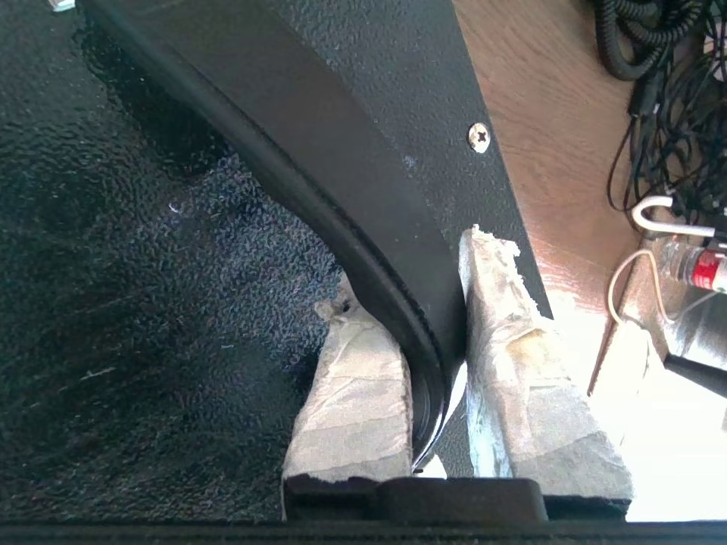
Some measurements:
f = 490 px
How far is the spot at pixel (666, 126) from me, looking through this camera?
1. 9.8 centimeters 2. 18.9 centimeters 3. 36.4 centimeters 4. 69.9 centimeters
4
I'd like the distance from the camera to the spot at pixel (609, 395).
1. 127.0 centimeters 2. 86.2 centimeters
2
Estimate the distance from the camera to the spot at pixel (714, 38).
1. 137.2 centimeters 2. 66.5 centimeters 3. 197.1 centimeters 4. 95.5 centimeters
2
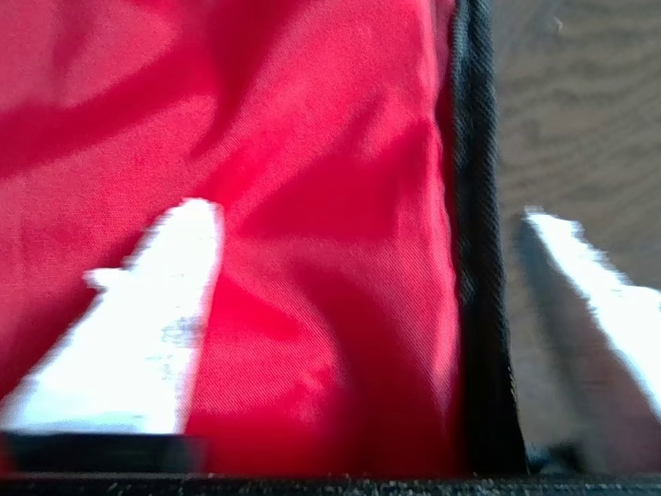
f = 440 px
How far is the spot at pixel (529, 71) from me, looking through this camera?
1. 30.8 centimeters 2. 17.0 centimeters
2
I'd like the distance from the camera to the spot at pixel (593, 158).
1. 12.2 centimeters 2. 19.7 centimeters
2
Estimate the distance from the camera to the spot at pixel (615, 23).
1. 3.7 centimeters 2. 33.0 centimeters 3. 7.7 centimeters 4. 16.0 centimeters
4
